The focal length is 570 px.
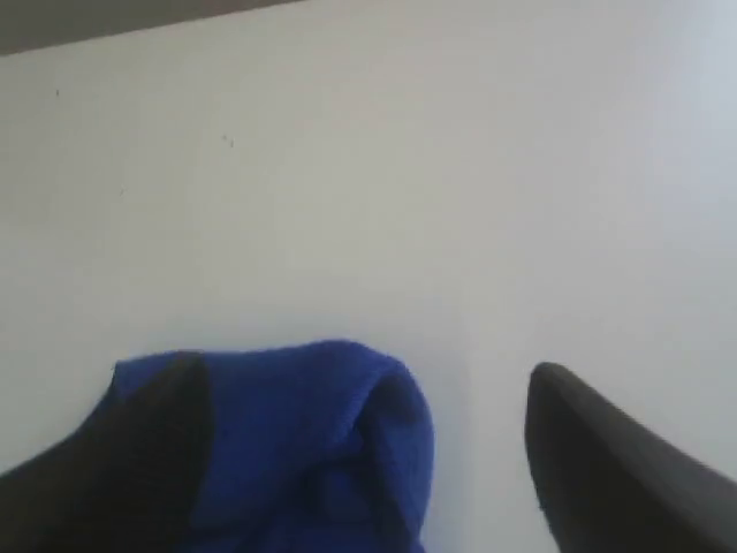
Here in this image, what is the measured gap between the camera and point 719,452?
0.681ft

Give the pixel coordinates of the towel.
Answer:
(301,427)

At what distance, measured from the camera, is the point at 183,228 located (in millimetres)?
287

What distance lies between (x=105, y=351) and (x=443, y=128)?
0.638 ft

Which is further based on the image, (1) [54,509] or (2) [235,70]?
(2) [235,70]

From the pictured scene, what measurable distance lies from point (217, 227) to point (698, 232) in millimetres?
218

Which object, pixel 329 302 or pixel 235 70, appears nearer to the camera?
pixel 329 302

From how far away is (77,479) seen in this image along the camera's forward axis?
0.237 ft

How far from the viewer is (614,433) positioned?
0.288 feet

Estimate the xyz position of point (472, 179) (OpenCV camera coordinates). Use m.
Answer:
(0.050, -0.034, 0.269)

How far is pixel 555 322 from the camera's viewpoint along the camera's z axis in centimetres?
23.6

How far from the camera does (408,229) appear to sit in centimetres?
26.5

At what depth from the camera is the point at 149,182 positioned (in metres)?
0.302

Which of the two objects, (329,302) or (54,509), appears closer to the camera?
(54,509)

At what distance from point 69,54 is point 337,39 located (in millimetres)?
171

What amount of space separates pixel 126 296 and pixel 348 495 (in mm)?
146

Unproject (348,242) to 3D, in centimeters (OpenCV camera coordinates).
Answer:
(-0.9, -0.4, 26.8)

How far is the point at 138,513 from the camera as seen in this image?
3.38 inches
